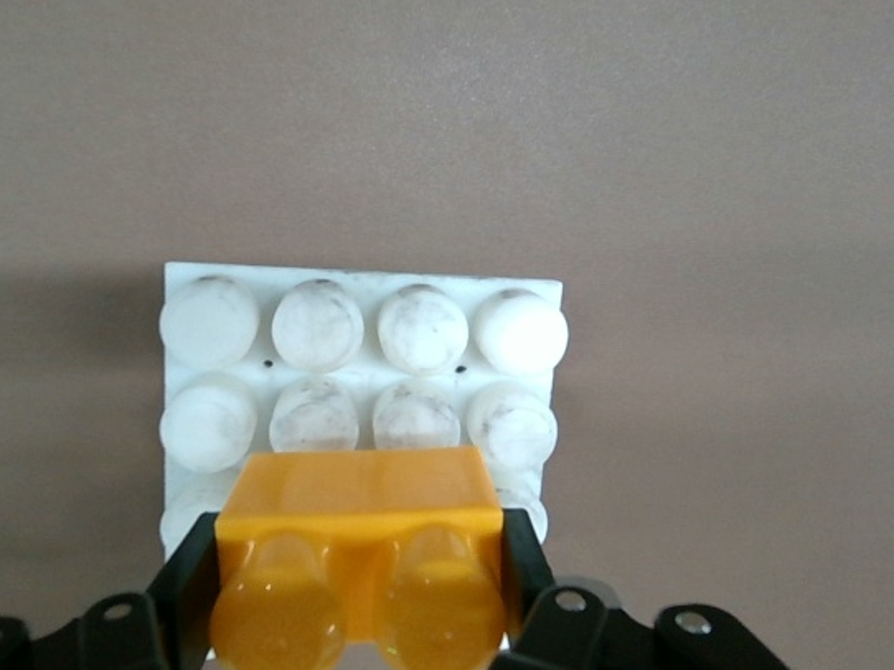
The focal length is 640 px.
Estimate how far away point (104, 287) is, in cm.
19.8
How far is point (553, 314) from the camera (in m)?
0.19
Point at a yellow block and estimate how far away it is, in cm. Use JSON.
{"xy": [347, 545], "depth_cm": 13.4}
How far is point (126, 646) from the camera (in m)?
0.10
